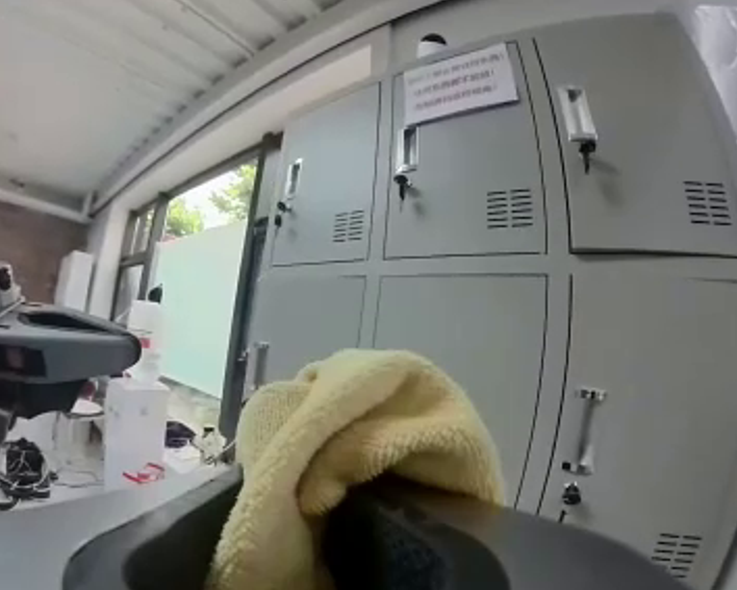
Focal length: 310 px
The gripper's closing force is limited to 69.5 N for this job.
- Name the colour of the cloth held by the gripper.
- Pale yellow
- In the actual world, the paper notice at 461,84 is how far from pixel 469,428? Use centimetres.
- 65.4 cm
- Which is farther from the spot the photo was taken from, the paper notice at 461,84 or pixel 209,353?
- pixel 209,353
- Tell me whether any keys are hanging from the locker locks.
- Yes, there are keys hanging from the locker locks.
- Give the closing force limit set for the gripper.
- 69.5 N
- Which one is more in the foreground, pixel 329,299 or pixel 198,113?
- pixel 329,299
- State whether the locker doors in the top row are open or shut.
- Shut
